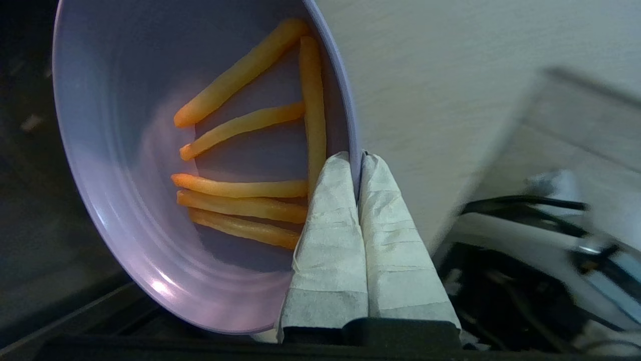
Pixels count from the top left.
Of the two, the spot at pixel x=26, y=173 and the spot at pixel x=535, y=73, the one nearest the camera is the spot at pixel x=535, y=73.
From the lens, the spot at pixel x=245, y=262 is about 0.191 meters away.
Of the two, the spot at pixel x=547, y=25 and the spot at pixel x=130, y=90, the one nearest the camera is the spot at pixel x=130, y=90.
